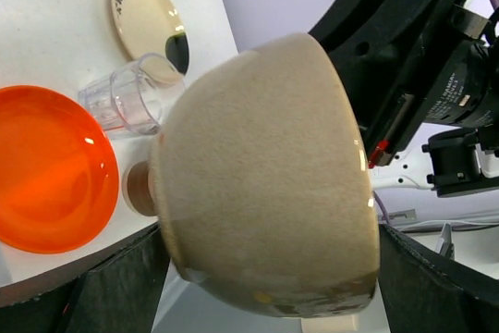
Operator: Looking at the cream brown-banded cup, would the orange-red plate near (x=53, y=159) have to come closer to the camera or go farther from it to end up there?
Robot: Closer.
Operator: Horizontally in the frame, is the hand to the right or left of the orange-red plate near (x=53, y=159)?
Robot: Right.
Operator: Consider the orange-red plate near (x=53, y=159). Is the cream brown-banded cup to its right or its left in the image?
Robot: Right.
